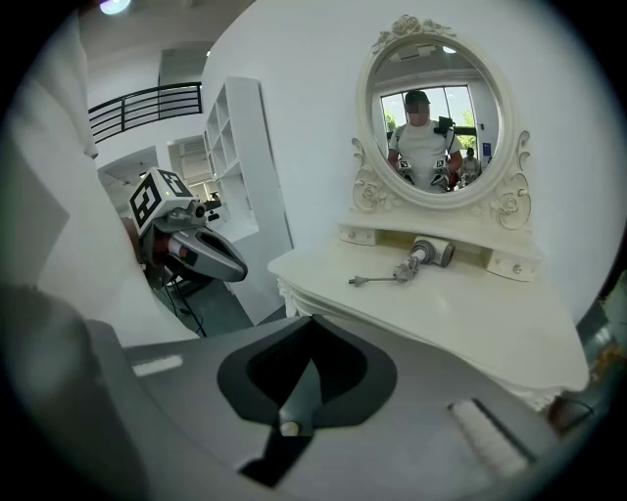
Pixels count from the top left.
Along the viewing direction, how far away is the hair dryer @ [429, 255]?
About 36.5 cm from the camera.

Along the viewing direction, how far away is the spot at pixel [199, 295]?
About 165.1 cm from the camera.

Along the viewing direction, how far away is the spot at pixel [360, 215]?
About 61.5 cm from the camera.

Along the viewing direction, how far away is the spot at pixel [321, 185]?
About 77.8 cm from the camera.

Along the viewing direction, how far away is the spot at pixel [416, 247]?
About 39.9 cm from the camera.

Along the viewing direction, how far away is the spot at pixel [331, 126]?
About 57.8 cm from the camera.

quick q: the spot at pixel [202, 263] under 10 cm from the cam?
No

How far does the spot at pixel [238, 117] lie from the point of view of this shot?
Somewhere near 72.4 cm.

